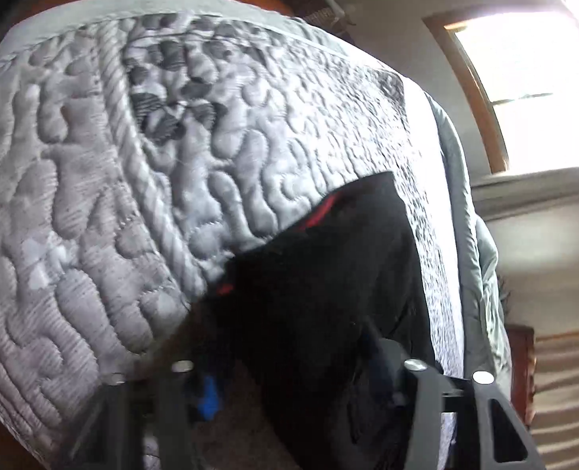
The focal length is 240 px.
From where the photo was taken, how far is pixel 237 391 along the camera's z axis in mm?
99

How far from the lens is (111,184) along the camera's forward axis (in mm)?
76

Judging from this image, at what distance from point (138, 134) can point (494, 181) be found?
2.07 meters

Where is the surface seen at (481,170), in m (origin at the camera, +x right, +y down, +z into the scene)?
(1.526, -0.556, 1.460)

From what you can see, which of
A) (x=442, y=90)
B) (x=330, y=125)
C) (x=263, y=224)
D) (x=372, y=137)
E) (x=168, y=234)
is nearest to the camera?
(x=168, y=234)

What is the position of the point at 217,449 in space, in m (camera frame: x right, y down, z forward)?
(-0.038, 0.107, 0.084)

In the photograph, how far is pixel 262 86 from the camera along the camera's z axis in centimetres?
14.3

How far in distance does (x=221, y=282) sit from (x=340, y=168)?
0.14 meters

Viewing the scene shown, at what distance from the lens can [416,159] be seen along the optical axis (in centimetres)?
51.3

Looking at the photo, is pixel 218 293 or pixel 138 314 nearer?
pixel 138 314

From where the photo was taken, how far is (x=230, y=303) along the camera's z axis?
106 millimetres

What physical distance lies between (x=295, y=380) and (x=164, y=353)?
0.06 metres

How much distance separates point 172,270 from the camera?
9.1cm

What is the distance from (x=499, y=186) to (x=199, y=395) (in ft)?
6.85

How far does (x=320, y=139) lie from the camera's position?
17.9 cm

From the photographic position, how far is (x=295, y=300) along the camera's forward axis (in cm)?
10.9

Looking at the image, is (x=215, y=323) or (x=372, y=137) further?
(x=372, y=137)

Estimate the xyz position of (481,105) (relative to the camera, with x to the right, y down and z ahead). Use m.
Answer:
(1.471, -1.063, 1.254)

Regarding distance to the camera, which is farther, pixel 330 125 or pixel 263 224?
pixel 330 125

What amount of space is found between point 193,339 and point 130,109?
10.7 cm

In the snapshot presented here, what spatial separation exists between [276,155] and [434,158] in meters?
0.99

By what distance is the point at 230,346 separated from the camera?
3.89 inches

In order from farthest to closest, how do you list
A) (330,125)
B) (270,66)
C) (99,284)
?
(330,125) → (270,66) → (99,284)
